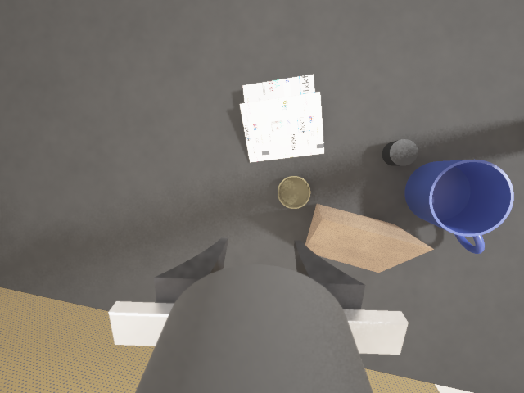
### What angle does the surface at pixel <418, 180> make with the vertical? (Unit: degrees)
about 1 deg

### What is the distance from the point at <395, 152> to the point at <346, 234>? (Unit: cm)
about 15 cm

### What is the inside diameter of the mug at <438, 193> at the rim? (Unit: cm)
about 9 cm

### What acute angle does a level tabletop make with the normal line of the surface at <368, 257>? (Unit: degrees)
about 31 deg

